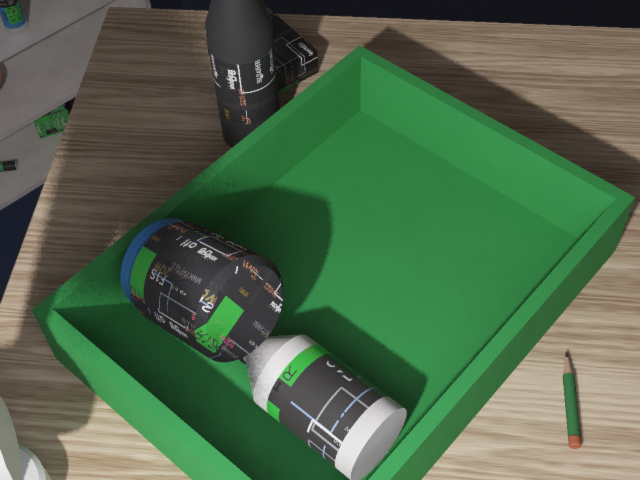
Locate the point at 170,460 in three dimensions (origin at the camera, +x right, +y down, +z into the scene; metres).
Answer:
(-0.117, 0.172, 0.731)

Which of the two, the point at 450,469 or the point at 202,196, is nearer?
the point at 450,469

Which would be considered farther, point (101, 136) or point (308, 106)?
point (101, 136)

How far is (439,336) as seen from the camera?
0.79 meters

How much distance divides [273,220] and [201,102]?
180 millimetres

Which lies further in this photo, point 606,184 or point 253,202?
point 253,202

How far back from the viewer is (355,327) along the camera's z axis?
0.80 m

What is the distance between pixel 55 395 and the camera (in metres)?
0.77

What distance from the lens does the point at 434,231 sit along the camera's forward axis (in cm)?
85.7

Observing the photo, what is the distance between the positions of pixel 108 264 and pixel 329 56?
1.244ft

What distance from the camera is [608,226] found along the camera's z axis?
0.76m

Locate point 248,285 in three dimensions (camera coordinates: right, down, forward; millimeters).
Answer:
(-52, 33, 686)

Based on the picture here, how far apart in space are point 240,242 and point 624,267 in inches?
13.57

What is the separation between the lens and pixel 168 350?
78.9 cm

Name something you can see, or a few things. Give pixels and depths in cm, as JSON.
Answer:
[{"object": "jar", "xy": [202, 288], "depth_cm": 66.6}]

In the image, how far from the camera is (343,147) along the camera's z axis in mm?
924

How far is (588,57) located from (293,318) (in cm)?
44.8

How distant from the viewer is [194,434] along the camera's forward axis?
2.174 ft
